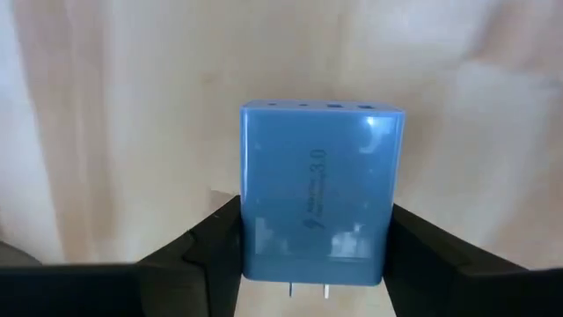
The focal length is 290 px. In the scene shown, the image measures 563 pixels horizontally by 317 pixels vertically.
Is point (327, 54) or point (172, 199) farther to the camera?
point (172, 199)

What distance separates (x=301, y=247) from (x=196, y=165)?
7.0 centimetres

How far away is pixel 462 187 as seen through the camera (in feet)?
0.396

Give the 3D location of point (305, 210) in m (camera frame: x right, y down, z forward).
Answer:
(0.007, 0.015, 0.083)

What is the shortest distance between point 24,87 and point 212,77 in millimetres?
90

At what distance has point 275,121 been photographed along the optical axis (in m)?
0.077

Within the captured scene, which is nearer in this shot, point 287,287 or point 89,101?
point 89,101

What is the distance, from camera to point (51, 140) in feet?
0.455

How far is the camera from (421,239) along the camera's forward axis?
0.071 m

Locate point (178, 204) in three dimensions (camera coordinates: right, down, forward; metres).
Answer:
(-0.053, 0.023, 0.145)

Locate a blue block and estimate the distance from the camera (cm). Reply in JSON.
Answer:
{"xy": [318, 194], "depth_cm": 8.1}

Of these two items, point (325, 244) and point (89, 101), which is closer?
point (325, 244)

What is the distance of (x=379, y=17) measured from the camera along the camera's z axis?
0.099 metres

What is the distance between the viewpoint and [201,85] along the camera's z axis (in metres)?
0.117

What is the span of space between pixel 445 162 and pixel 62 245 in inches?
8.37

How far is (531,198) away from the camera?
11.9 cm

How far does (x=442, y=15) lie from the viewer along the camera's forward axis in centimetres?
9.6

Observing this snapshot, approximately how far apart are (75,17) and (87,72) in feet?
0.070
